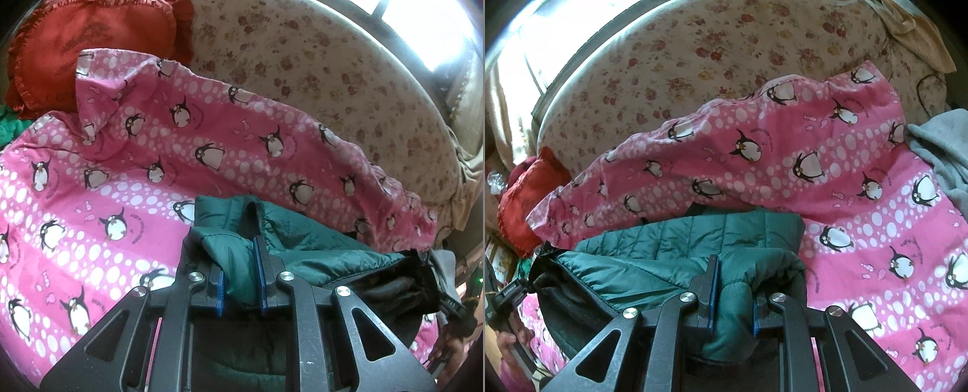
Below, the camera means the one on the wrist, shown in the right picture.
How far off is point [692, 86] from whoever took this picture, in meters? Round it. Its depth is about 0.29 meters.
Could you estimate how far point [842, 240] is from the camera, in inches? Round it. Depth: 10 inches.
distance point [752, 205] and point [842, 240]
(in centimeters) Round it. Straight line: 17 centimeters.
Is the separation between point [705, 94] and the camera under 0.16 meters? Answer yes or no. no
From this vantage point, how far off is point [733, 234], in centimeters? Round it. Around 24 centimeters.
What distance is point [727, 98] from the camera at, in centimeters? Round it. Approximately 29 centimeters.
